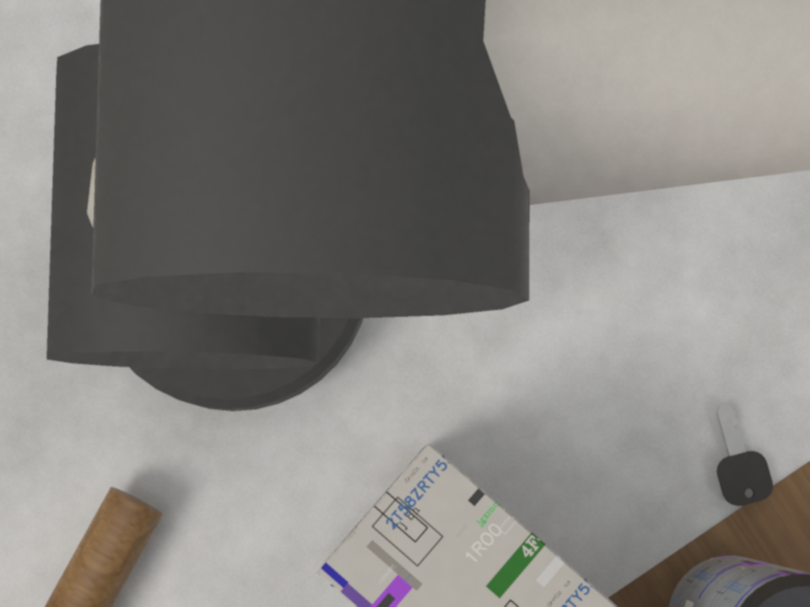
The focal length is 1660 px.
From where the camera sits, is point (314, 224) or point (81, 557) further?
point (81, 557)

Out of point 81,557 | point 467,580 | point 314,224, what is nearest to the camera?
point 314,224

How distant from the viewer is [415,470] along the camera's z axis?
61.9cm

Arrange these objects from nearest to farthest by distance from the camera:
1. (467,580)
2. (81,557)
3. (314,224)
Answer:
(314,224), (467,580), (81,557)

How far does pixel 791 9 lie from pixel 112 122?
135 millimetres

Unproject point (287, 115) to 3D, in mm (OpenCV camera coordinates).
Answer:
(-21, -33, 297)

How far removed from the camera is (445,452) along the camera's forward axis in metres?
0.713

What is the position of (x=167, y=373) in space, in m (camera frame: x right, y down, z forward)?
(-0.097, 0.029, 0.681)

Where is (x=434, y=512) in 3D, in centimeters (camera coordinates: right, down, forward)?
(1.1, 7.7, 61.7)

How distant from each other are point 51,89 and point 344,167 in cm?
46.1

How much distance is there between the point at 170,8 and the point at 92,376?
428 millimetres

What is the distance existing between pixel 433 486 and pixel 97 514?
0.516 feet

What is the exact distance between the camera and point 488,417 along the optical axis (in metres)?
0.715

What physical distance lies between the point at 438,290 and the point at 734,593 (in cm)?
32.0

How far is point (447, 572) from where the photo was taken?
615 millimetres

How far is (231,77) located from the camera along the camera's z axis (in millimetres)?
299

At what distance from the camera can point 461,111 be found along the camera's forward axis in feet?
1.010

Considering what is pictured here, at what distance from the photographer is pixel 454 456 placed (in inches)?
28.08

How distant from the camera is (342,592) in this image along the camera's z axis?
24.17 inches

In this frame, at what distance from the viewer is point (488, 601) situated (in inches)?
24.17

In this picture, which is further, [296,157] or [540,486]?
[540,486]

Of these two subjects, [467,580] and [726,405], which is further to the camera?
[726,405]
